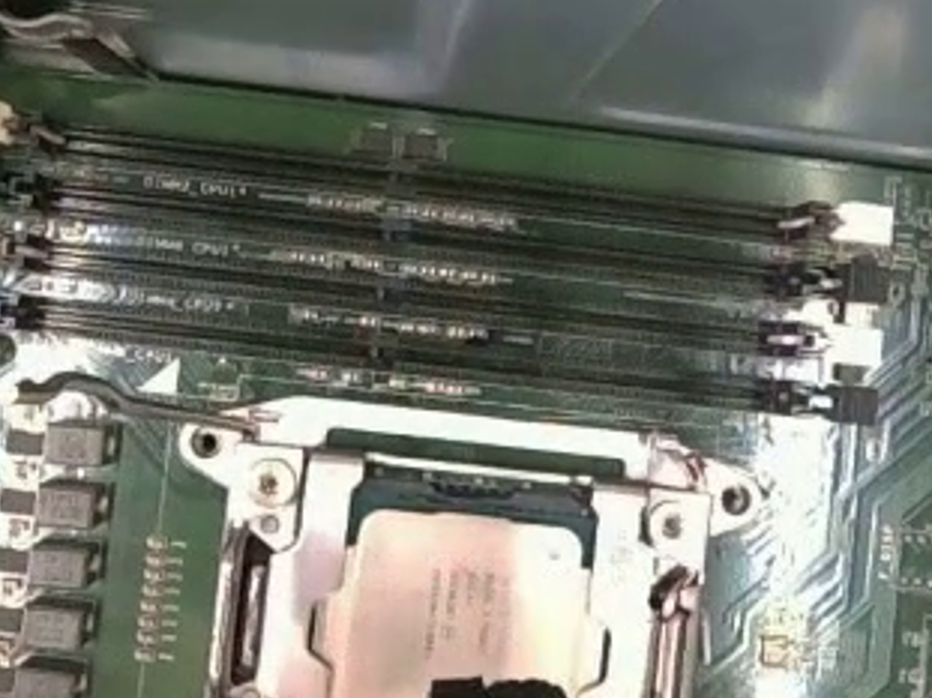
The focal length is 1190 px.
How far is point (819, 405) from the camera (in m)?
0.200
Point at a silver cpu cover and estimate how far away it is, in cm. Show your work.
Pixel: (352, 609)
Edges: (216, 613), (697, 639)
Size in pixels = sqrt((697 - 216)^2 + (639 - 613)^2) = 482 px
Real size ≈ 8.3 cm
Distance = focal length * real size / size in pixels = 1190 * 8.3 / 482 = 20.5 cm
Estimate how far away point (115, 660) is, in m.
0.205
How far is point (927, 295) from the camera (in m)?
0.216
